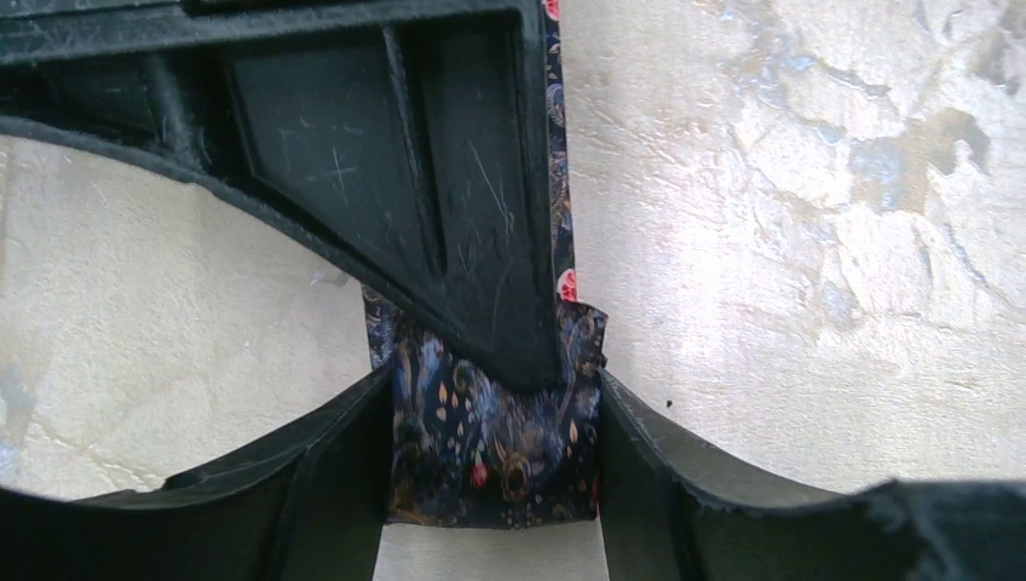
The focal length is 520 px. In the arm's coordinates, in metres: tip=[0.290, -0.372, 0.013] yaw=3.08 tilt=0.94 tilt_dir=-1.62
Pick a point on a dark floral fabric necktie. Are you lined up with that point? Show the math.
Dark floral fabric necktie: pixel (508, 473)
Spot straight below the gripper: (493, 378)
Gap right in the image ≈ 0.005 m
Gap up in the image ≈ -0.019 m
Image right, in the arm's axes = (cos(yaw), sin(yaw)) = (cos(3.08), sin(3.08)) = (-0.998, 0.062)
Image up, in the arm's axes = (-sin(yaw), cos(yaw)) = (-0.062, -0.998)
Move = gap right × image right + gap up × image up = 0.005 × (-0.998, 0.062) + (-0.019) × (-0.062, -0.998) = (-0.004, 0.019) m
New position = tip + move = (0.290, -0.372) + (-0.004, 0.019) = (0.286, -0.353) m
Distance to move = √((-0.004)² + 0.019²) = 0.019 m
Lined up (within 0.02 m)? 0.019 < 0.02, so yes
